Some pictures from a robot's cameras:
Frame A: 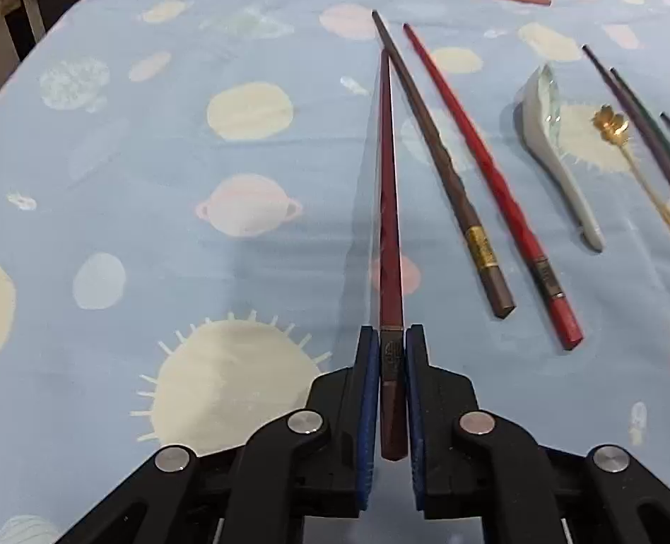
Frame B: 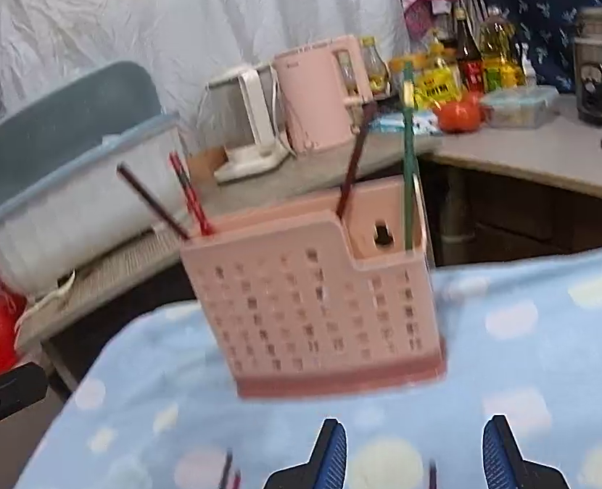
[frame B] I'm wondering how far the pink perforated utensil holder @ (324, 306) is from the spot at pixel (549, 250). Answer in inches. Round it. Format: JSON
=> {"answer_in": 26}
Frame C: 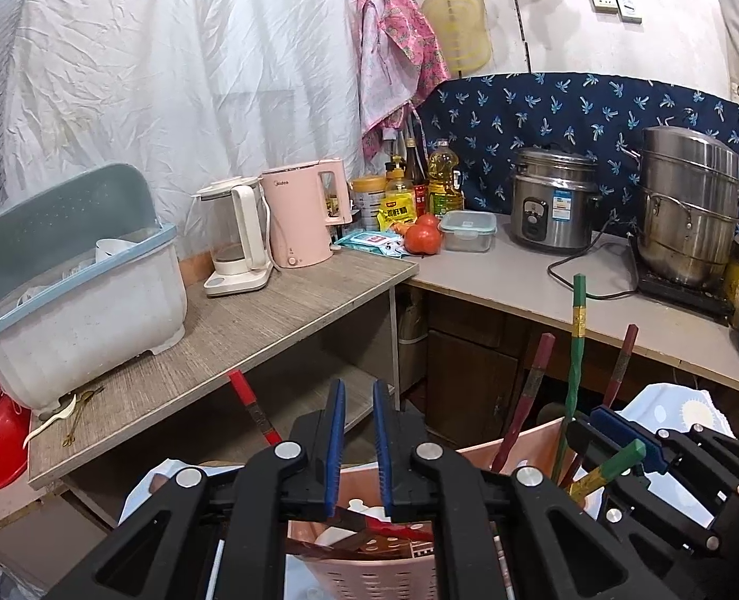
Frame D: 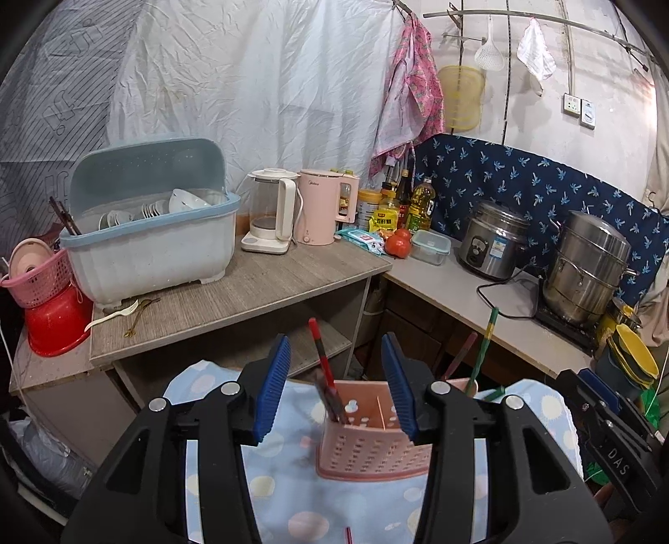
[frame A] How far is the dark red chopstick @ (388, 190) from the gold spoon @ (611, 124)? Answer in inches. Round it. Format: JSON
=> {"answer_in": 6}
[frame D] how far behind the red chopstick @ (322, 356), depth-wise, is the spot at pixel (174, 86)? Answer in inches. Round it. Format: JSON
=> {"answer_in": 8}
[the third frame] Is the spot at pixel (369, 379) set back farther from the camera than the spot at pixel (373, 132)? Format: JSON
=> {"answer": false}
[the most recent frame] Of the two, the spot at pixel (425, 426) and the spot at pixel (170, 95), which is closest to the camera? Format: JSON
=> {"answer": "spot at pixel (425, 426)"}
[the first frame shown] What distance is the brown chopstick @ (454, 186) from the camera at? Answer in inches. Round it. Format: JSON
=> {"answer_in": 8}
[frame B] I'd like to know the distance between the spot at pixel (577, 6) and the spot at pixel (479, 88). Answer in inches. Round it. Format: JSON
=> {"answer_in": 15}
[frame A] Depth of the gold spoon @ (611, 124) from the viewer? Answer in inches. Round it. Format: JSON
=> {"answer_in": 9}
